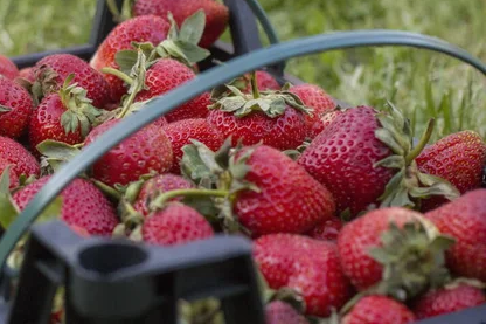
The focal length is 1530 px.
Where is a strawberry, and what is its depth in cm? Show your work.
Location: (393, 252)
Opposite edges: (338, 243), (443, 259)
Size in pixels = sqrt((443 - 338)^2 + (259 - 243)^2) = 106 px
True size: about 3.8 cm
Distance from the camera = focal length * true size / size in pixels = 1530 * 3.8 / 106 = 54.8 cm
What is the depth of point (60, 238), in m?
0.508
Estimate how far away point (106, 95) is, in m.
0.732
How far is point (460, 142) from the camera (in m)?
0.650
